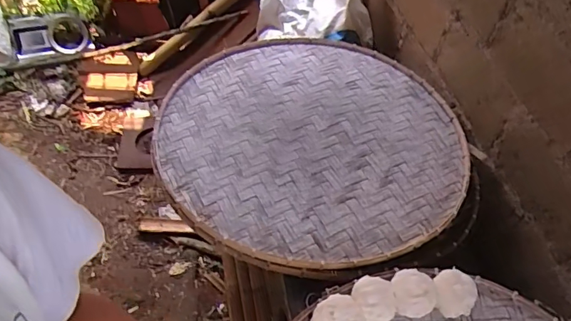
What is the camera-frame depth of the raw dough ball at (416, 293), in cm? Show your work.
Edge pixels: (413, 268), (413, 318)
Actual size across the line of sight ≈ 9.1 cm
Size in the image = 318 - 268 = 50 px
Focal length ≈ 470 px
Depth = focal length · actual size / size in the image = 470 · 9.1 / 50 = 85.5 cm
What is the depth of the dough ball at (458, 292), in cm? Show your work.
Edge pixels: (453, 267), (453, 318)
Actual size across the line of sight ≈ 9.5 cm
Size in the image = 318 - 267 = 51 px
Depth = focal length · actual size / size in the image = 470 · 9.5 / 51 = 87.5 cm
